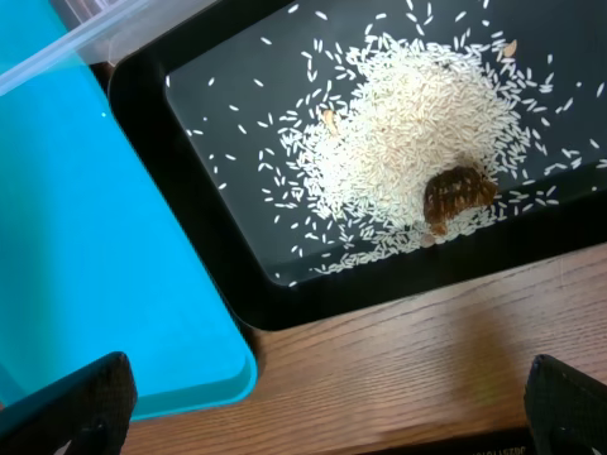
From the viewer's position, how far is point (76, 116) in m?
0.291

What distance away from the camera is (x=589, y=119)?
211mm

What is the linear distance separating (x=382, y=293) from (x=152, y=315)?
0.203 m

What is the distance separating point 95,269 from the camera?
1.140ft

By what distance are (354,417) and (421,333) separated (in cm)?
10.9

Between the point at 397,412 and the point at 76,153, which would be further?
the point at 397,412

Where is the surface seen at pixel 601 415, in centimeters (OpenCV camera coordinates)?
(5.1, 3.2, 6.6)

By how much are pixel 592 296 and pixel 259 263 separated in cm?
22.5

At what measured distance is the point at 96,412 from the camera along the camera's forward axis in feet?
0.273

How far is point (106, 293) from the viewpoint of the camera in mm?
356

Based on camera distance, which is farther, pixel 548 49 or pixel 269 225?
pixel 269 225

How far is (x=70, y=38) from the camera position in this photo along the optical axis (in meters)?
0.158

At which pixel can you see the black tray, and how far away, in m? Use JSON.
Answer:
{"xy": [218, 76], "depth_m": 0.252}

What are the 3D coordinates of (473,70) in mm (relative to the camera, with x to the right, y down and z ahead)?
(91, -84, 214)

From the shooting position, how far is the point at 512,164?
230mm

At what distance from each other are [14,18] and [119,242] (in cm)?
16.2

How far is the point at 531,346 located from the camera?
27.9 centimetres

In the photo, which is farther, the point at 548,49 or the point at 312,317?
the point at 312,317
